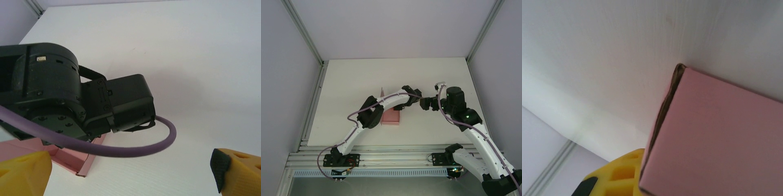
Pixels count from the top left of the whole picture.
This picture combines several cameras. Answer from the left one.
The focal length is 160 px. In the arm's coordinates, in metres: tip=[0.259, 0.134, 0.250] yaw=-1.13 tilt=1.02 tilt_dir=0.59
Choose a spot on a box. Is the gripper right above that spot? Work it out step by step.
Box: at (69, 159)
Where the gripper would land: (162, 182)
Error right in the picture ~ -0.203 m
Error up in the picture ~ 0.050 m
Picture right, in the arm's axes = (cos(yaw), sin(yaw)) = (cos(-1.13), sin(-1.13)) = (0.427, -0.904)
Picture up, in the arm's axes = (-sin(yaw), cos(yaw)) = (0.904, 0.427)
Move = error right * picture right + error up * picture up = -0.203 * (0.427, -0.904) + 0.050 * (0.904, 0.427) = (-0.041, 0.205) m
Target = tip + move = (0.259, 0.134) + (-0.041, 0.205) = (0.218, 0.339) m
Length of the move = sqrt((-0.041)**2 + 0.205**2) = 0.209 m
Lined up (within 0.02 m)? 0.209 >= 0.02, so no
